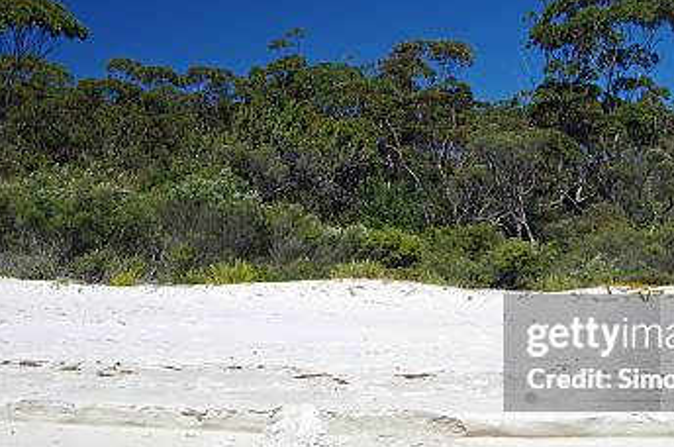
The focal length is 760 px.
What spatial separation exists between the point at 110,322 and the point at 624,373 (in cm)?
596

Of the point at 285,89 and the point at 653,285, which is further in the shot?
the point at 285,89

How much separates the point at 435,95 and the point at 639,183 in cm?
849

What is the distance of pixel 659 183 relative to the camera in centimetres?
2494

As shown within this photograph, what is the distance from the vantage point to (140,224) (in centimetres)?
1510

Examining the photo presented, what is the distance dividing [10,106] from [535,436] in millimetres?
30843

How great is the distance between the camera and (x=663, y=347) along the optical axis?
8.47m

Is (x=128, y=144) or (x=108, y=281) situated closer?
(x=108, y=281)

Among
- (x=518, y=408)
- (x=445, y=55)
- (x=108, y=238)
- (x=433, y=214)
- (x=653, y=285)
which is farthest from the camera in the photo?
(x=445, y=55)

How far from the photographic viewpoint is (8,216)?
1474 centimetres

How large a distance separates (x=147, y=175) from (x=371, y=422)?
22.0 meters

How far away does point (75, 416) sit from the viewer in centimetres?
516

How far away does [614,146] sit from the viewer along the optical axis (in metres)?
28.0

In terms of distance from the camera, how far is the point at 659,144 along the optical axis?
2840 cm

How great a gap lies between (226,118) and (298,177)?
8.10 m

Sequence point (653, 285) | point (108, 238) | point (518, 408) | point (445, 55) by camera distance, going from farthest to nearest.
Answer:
point (445, 55) → point (108, 238) → point (653, 285) → point (518, 408)

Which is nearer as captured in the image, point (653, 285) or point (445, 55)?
point (653, 285)

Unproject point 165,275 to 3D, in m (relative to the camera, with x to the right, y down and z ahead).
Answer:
(-3.00, 0.91, 13.75)

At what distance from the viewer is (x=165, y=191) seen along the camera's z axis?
1706 centimetres

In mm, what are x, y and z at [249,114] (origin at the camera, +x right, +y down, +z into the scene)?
(-3324, -4184, 29752)

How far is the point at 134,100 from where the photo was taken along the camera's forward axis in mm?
35351

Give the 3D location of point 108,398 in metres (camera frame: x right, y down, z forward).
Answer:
(-1.61, 1.24, 5.57)

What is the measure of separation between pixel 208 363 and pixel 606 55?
91.5 feet
